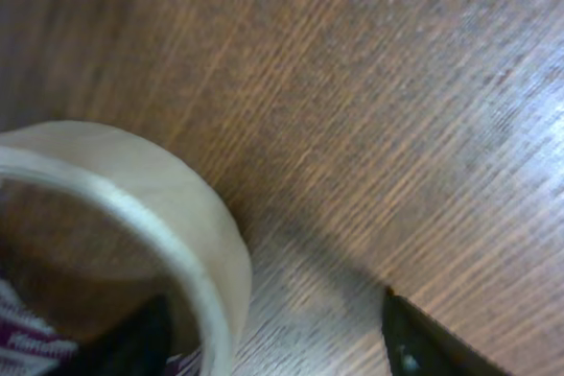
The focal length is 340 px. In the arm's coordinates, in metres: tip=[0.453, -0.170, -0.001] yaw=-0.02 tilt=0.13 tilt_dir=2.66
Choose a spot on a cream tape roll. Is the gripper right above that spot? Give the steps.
Cream tape roll: at (86, 160)
Where the gripper would land: (281, 295)
Gap right in the image ≈ -0.037 m
Gap up in the image ≈ 0.047 m
Image right, in the arm's axes = (cos(yaw), sin(yaw)) = (cos(-0.02), sin(-0.02)) = (1.000, -0.020)
Image up, in the arm's axes = (-sin(yaw), cos(yaw)) = (0.020, 1.000)
Move = gap right · image right + gap up · image up = -0.037 · (1.000, -0.020) + 0.047 · (0.020, 1.000) = (-0.036, 0.048) m
Target = tip + move = (0.453, -0.170) + (-0.036, 0.048) = (0.417, -0.122) m
Distance to move = √((-0.036)² + 0.048²) = 0.060 m
Lined up (within 0.02 m)? 0.060 ≥ 0.02, so no
